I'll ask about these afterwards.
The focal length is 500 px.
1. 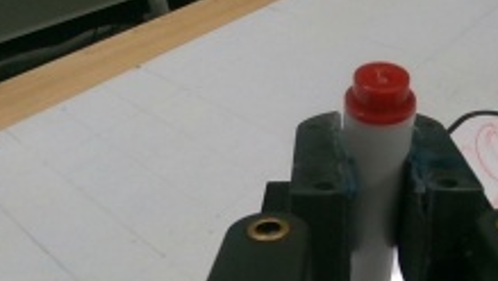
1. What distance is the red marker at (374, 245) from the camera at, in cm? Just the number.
9.5
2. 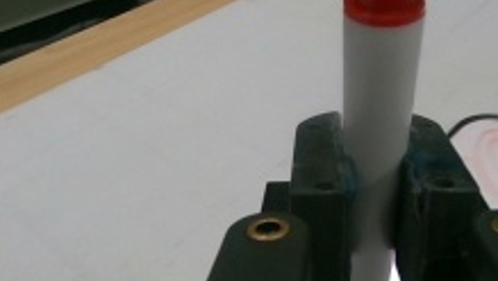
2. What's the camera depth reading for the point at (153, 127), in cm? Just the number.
26.4
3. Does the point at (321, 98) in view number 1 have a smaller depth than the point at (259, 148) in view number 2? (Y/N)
N
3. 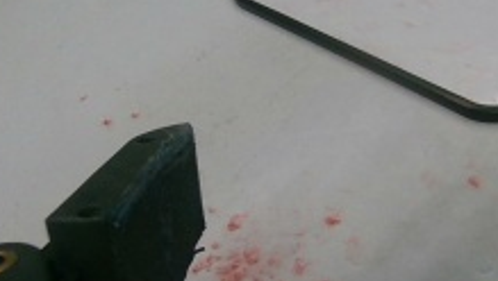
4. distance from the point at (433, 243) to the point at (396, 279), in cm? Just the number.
1.5
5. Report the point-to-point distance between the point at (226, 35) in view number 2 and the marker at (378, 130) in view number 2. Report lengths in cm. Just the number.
26.2
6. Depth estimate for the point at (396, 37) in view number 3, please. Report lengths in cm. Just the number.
19.0
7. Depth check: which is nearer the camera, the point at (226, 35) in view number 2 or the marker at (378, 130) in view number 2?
marker at (378, 130) in view number 2
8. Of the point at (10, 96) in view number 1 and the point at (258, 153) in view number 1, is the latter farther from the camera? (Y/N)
N
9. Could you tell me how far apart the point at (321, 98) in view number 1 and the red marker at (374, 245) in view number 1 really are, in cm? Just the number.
20.6
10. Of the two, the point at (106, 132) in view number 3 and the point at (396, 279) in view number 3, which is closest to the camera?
point at (396, 279) in view number 3
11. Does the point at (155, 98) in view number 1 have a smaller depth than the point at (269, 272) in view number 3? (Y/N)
N
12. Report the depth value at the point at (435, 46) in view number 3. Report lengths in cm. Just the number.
18.0
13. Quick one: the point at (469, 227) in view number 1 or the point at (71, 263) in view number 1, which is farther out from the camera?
point at (71, 263) in view number 1
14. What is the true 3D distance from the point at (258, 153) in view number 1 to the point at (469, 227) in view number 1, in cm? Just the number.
18.8
